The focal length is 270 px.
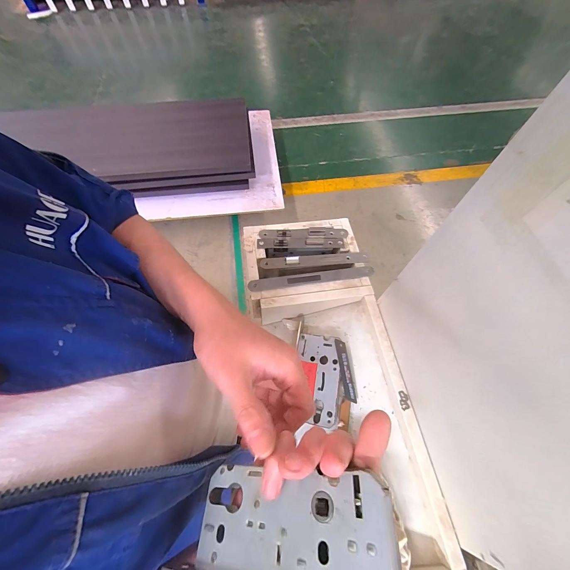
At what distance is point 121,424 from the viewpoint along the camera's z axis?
0.204 meters

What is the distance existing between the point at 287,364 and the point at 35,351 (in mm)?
168

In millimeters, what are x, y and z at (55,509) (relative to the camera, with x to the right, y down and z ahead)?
(-121, 119, 143)

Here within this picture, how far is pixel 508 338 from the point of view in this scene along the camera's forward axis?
0.237m

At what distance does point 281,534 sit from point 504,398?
22.3 centimetres

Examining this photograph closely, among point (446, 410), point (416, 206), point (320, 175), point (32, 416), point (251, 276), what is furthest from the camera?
point (320, 175)

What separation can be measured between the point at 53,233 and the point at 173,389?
16.8cm

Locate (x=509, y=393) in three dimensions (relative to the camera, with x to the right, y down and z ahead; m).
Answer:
(0.199, 0.096, 0.241)

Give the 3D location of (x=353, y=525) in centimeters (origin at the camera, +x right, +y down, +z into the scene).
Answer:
(3.9, 13.7, 15.5)

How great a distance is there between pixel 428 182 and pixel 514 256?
100.18 inches

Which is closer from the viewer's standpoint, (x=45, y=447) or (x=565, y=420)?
(x=45, y=447)

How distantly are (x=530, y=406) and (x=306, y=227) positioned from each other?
0.429 metres

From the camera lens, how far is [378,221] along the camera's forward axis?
2179 mm

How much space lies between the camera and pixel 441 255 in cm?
31.5

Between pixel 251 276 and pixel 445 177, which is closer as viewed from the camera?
pixel 251 276

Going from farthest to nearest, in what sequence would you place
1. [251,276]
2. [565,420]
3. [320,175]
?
1. [320,175]
2. [251,276]
3. [565,420]

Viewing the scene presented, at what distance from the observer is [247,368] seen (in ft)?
0.707

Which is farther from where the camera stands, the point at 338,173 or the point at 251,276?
the point at 338,173

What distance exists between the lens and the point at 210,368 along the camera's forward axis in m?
0.216

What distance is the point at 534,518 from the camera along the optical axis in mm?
236

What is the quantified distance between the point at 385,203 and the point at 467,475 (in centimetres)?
226.2

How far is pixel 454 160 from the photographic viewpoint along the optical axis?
2.324m

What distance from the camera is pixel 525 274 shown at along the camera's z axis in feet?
0.703
